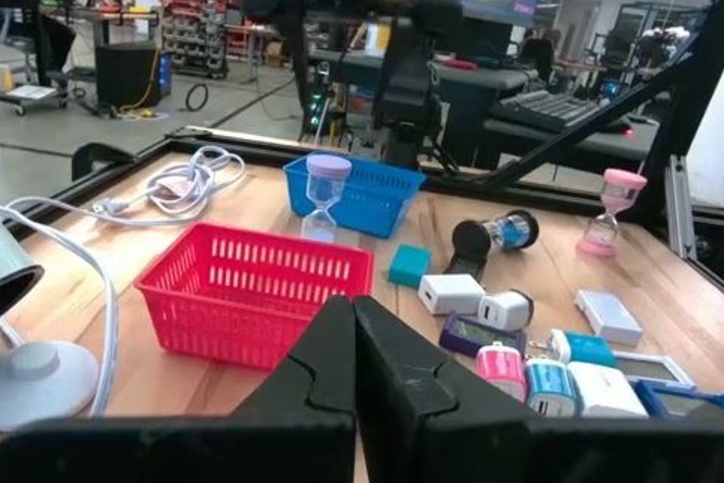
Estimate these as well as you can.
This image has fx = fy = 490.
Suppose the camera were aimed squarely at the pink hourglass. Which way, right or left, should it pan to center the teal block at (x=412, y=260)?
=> left
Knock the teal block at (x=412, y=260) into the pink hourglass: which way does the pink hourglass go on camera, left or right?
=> right
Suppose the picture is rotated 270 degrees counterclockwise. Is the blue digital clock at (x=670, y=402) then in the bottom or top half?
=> bottom
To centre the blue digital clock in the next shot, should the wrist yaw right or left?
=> right
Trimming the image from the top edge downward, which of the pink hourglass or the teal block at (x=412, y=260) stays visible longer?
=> the teal block
